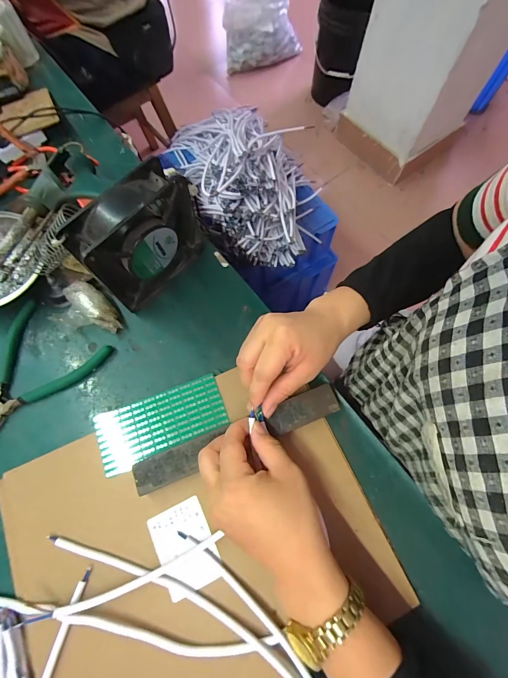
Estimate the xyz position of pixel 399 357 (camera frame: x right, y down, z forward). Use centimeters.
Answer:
(13.2, 1.7, 27.7)

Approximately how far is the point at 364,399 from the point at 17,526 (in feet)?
1.219

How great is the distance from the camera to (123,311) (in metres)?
0.354

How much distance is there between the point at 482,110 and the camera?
5.482 ft

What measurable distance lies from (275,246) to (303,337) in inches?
19.38

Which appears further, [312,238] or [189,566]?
[312,238]

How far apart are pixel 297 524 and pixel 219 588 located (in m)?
0.117

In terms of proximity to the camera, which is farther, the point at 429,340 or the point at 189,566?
the point at 189,566

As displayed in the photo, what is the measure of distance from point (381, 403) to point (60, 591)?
0.334 metres

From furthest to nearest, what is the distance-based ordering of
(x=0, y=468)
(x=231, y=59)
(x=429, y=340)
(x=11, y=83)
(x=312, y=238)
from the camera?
(x=231, y=59) > (x=312, y=238) > (x=11, y=83) > (x=0, y=468) > (x=429, y=340)

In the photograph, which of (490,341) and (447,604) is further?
(447,604)

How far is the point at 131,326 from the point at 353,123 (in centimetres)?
163.1

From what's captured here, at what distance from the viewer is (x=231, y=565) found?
0.883 ft

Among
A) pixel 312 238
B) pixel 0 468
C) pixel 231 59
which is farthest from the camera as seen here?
pixel 231 59

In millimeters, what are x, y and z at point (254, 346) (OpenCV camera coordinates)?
(0, 7, 277)

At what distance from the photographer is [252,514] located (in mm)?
216

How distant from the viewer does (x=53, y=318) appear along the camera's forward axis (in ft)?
1.100

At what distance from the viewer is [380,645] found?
19.4 centimetres

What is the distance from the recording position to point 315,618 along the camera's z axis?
0.657ft

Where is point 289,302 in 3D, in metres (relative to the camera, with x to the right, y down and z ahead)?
(0.110, -0.112, 0.940)

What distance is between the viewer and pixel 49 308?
0.358 m

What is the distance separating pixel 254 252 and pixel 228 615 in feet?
1.998

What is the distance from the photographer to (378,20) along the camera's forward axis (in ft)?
3.639
